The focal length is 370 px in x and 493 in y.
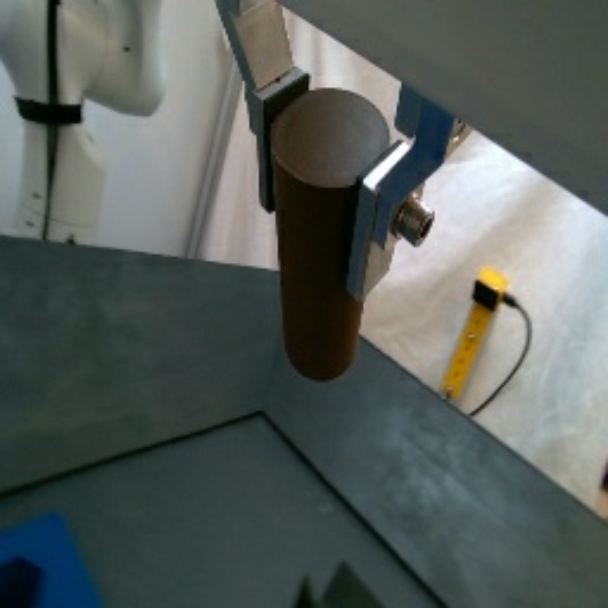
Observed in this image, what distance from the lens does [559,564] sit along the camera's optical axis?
0.479 meters

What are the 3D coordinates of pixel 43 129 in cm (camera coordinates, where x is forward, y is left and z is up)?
(50.7, 34.8, 18.3)

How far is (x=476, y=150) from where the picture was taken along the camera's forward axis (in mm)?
702

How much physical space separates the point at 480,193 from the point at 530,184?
0.080m

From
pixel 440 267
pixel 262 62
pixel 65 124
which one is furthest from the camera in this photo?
pixel 440 267

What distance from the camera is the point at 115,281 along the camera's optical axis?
0.496 m

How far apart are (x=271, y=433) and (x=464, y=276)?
16.32 inches

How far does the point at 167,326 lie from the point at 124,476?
6.55 inches

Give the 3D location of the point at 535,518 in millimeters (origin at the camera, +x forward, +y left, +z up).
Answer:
(508, -330, -220)

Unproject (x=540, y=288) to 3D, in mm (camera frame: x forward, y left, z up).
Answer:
(629, -416, 23)

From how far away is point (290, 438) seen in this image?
632 mm

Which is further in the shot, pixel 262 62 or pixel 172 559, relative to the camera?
pixel 172 559

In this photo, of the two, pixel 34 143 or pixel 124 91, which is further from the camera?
pixel 124 91

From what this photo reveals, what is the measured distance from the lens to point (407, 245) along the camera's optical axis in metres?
0.756

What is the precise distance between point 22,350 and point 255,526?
307 millimetres

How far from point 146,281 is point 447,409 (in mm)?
494

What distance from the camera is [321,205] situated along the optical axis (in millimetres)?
123

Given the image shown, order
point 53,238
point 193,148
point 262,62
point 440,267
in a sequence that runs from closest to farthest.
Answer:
point 262,62
point 53,238
point 440,267
point 193,148

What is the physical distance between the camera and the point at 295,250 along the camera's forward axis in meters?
0.140

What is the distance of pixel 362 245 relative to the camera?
0.418 feet

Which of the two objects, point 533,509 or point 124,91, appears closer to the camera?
point 533,509

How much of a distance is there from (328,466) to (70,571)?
1.265 feet

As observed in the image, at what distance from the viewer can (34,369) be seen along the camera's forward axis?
1.323ft
